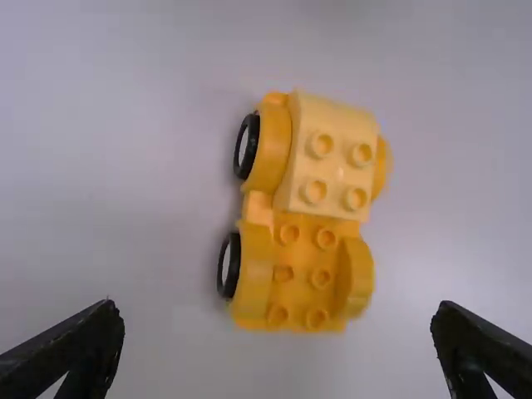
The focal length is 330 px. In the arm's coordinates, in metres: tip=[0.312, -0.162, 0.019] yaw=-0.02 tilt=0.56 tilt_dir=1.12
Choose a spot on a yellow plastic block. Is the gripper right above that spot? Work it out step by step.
Yellow plastic block: pixel (327, 179)
Going straight down, the gripper lands at: (257, 299)
Error right in the picture ~ 0.025 m
Error up in the picture ~ 0.045 m
Picture right, in the arm's axes = (cos(yaw), sin(yaw)) = (cos(-0.02), sin(-0.02)) = (1.000, -0.020)
Picture up, in the arm's axes = (-sin(yaw), cos(yaw)) = (0.020, 1.000)
Move = error right * picture right + error up * picture up = 0.025 * (1.000, -0.020) + 0.045 * (0.020, 1.000) = (0.026, 0.044) m
Goal = tip + move = (0.312, -0.162) + (0.026, 0.044) = (0.338, -0.118) m
Length of the move = sqrt(0.026**2 + 0.044**2) = 0.051 m
Lined up (within 0.02 m)? 0.051 >= 0.02, so no
